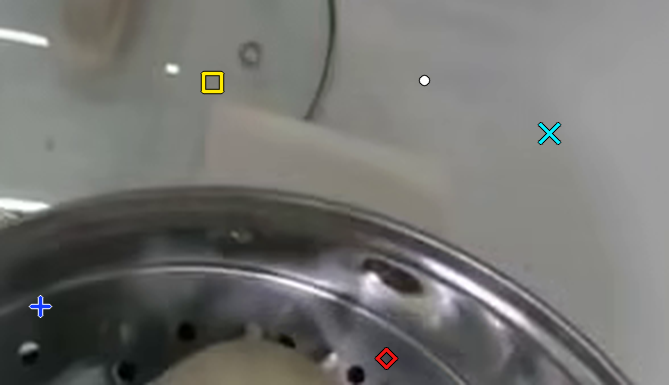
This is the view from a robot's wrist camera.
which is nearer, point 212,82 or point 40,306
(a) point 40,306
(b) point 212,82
a
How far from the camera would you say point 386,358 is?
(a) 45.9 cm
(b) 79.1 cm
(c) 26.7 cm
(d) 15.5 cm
c
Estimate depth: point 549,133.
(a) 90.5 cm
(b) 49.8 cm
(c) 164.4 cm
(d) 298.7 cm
b
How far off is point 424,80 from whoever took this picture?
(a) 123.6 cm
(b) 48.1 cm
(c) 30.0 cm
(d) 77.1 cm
b
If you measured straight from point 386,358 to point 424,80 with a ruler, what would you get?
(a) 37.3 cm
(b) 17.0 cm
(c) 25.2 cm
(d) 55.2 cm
c
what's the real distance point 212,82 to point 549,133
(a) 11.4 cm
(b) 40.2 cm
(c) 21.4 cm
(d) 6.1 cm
c
